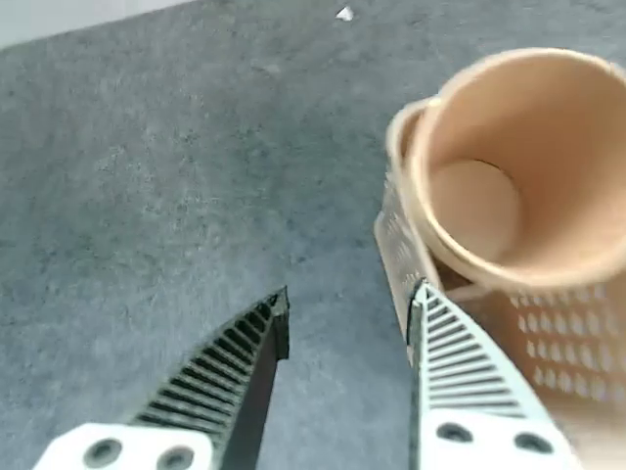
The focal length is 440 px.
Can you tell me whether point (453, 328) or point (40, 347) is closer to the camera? Point (453, 328)
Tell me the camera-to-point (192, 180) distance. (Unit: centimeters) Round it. 34 cm
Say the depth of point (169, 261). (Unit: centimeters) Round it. 33 cm
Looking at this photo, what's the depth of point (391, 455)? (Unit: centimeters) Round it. 29 cm
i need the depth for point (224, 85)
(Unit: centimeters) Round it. 35 cm
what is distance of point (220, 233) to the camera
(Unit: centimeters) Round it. 33 cm
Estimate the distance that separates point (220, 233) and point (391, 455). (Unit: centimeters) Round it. 19 cm
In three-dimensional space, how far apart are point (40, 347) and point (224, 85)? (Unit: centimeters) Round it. 24 cm
